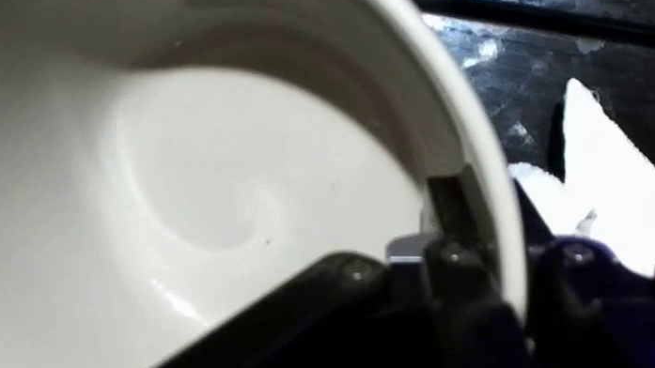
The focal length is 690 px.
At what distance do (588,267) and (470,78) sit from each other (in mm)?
158

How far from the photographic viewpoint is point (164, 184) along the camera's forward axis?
0.208m

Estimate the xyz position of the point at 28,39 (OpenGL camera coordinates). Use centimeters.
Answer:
(-7.1, 3.4, -16.4)

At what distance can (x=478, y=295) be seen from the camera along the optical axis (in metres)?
0.109

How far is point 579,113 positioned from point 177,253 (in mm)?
149

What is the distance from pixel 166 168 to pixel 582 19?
0.543 feet

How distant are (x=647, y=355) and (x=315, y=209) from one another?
122 millimetres

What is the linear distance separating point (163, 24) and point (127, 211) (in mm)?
60

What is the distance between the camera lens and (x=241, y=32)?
0.610ft

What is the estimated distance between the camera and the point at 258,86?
194 mm

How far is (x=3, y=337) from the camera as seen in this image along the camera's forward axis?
178 mm

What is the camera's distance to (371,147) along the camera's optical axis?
19.4 cm

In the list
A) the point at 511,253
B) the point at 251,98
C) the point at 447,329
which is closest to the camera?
the point at 447,329

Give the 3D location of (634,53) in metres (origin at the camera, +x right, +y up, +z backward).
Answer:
(0.119, 0.051, -0.261)

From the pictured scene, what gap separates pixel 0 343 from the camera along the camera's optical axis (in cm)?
17.7

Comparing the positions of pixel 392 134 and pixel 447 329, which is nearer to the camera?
pixel 447 329

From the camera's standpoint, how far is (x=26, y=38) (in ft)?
0.535

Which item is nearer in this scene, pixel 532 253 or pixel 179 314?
pixel 532 253

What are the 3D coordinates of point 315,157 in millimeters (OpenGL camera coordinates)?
(-3, 8, -199)

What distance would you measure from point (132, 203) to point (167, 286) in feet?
0.091

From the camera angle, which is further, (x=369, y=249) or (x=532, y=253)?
(x=369, y=249)

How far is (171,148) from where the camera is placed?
20.4 centimetres

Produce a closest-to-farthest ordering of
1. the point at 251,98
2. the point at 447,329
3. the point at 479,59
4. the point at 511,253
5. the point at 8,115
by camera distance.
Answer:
the point at 447,329, the point at 511,253, the point at 8,115, the point at 251,98, the point at 479,59
